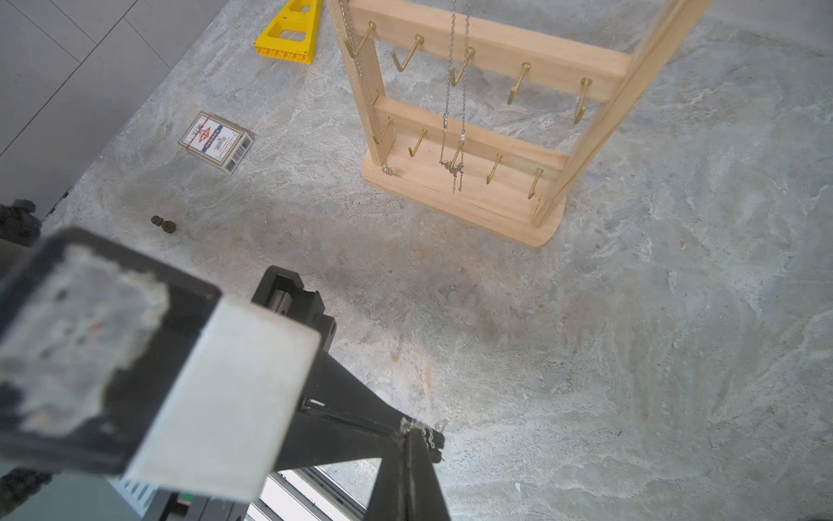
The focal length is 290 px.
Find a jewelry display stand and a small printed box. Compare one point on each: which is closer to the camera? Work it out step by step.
Jewelry display stand: at (539, 169), depth: about 28.1 cm
Small printed box: at (212, 140), depth: about 42.6 cm
Depths: 28.1 < 42.6
Closer to the camera: jewelry display stand
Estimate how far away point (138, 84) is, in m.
0.53
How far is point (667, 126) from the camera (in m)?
0.37
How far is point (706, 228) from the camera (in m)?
0.34
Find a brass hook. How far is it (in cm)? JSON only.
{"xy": [527, 66], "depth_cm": 19.7}
